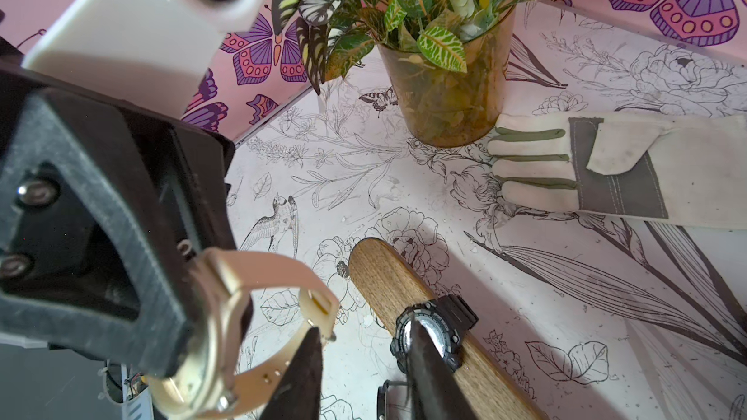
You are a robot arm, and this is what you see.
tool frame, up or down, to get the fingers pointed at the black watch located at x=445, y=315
down
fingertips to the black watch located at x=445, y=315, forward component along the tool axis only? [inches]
4.0 in
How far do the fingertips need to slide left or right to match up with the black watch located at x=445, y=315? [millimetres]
right by 61 mm
